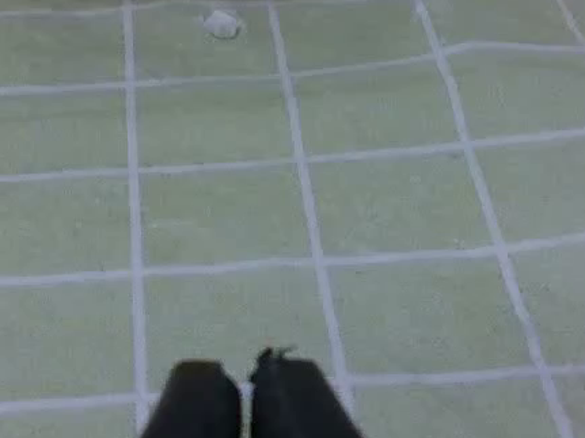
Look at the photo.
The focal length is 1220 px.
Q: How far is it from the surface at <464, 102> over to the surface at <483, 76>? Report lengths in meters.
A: Straight line: 0.013 meters.
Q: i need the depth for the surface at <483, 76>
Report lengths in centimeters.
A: About 37.3 centimeters.
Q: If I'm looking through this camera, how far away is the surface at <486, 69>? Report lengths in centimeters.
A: Somewhere near 37.5 centimeters.
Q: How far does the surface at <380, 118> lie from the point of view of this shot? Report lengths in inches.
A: Maybe 14.1 inches.
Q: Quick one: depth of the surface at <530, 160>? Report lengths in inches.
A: 13.7 inches.
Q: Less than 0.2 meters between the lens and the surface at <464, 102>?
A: no
